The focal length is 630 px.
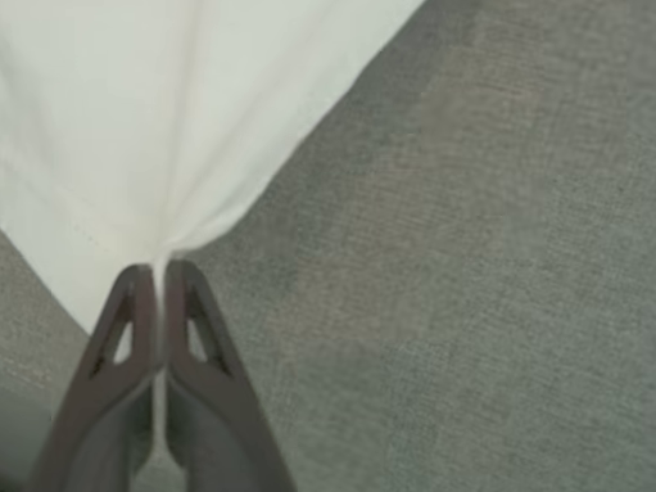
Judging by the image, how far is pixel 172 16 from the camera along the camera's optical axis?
0.15m

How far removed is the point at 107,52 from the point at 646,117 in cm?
14.9

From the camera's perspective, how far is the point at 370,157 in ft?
0.66

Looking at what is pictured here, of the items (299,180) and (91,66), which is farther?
(299,180)

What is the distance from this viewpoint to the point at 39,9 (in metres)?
0.15

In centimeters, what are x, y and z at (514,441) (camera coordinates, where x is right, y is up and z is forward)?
(5.2, -5.7, 21.2)

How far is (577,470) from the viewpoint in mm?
213

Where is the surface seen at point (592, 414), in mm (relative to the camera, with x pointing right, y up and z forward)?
(72, -48, 210)

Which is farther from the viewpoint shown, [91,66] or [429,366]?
[429,366]

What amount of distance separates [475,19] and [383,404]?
11.7 cm

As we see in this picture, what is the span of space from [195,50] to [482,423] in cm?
13.9

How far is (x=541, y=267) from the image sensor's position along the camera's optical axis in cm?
20.6

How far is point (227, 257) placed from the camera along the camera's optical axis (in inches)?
8.03

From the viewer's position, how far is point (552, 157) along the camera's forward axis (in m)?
0.20

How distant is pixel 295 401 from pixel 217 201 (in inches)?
3.90

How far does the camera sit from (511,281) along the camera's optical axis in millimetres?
206

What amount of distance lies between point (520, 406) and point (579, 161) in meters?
0.07

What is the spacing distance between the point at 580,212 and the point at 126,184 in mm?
131

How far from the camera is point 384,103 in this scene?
0.20 m

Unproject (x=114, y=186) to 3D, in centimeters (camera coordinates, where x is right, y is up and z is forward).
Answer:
(-4.7, 1.3, 13.8)

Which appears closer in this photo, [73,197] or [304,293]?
[73,197]
